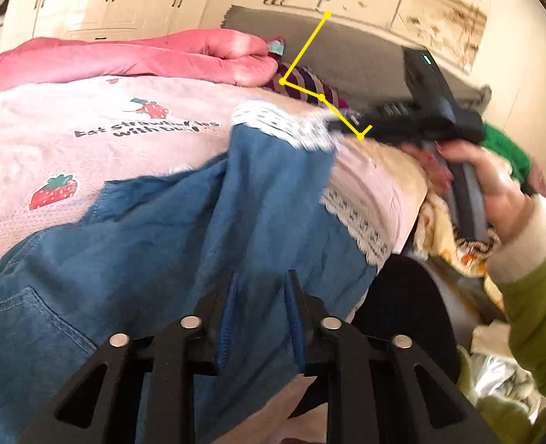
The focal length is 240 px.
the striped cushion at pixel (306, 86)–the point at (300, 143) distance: 96.7 cm.
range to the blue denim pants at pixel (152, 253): 13.2 cm.
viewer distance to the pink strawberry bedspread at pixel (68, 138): 22.9 cm.
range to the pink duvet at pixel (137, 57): 50.1 cm.
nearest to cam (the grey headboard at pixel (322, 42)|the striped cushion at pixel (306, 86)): The striped cushion.
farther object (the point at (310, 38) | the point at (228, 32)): The point at (310, 38).
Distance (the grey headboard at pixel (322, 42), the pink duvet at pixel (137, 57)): 123.9 cm.
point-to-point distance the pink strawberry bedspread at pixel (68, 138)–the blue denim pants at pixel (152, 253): 27.9 cm.
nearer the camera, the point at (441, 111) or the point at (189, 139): The point at (441, 111).
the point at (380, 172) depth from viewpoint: 47.2 cm.
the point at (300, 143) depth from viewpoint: 26.3 cm.
